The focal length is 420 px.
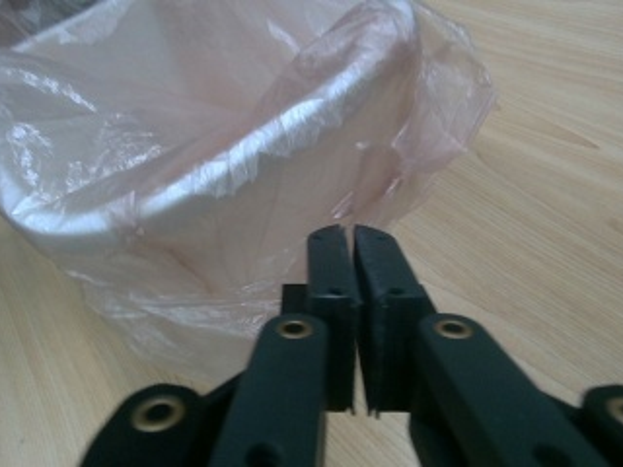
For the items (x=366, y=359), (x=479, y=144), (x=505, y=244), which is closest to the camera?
(x=366, y=359)

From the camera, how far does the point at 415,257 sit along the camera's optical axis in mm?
253

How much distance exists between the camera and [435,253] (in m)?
0.252

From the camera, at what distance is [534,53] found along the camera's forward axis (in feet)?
1.151

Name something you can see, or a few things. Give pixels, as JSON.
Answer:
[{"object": "bag", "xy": [143, 146]}]

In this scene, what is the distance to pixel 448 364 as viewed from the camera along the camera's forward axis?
61 millimetres

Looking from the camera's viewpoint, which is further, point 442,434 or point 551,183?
point 551,183

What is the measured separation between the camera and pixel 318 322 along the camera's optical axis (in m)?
0.072

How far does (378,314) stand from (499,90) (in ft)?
1.028

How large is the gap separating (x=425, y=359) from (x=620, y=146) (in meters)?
0.288

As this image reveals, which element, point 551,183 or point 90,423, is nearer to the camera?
point 90,423

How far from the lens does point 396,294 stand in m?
0.079

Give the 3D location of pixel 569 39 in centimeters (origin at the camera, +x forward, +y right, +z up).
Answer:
(35.4, 21.7, 16.3)

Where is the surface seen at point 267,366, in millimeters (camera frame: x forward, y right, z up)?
(61, -6, -19)

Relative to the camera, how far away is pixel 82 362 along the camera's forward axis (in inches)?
9.89

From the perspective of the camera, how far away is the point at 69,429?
22.8 cm

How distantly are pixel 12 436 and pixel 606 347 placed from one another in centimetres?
31.4

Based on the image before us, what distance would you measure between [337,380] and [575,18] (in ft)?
1.409
